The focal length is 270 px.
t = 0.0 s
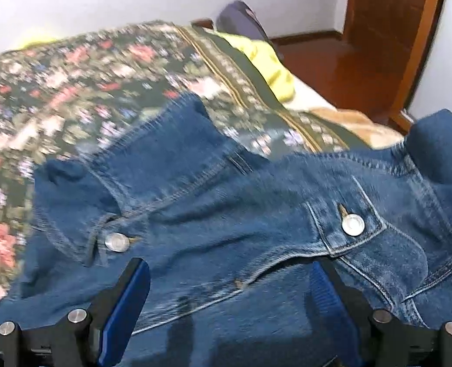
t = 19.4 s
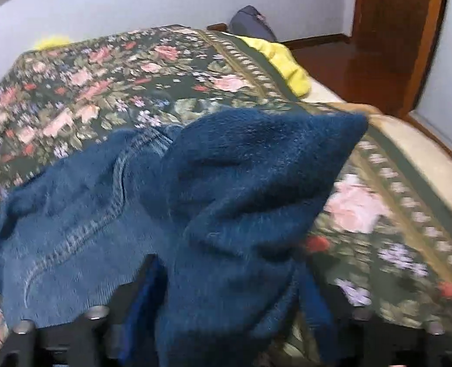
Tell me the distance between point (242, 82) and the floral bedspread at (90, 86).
About 0.244 m.
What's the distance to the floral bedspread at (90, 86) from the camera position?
About 0.370 m.
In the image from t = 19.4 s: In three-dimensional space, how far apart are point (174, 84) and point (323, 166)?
About 0.319 m.
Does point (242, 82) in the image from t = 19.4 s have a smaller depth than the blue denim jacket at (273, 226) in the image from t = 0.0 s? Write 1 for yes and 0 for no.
0
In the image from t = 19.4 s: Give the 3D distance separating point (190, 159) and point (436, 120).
About 1.365 m.
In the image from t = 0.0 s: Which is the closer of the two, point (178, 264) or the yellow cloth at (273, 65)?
Point (178, 264).
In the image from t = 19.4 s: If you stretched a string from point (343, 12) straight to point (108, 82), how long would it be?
About 2.200 m.
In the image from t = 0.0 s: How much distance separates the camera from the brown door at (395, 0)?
About 1.202 m.
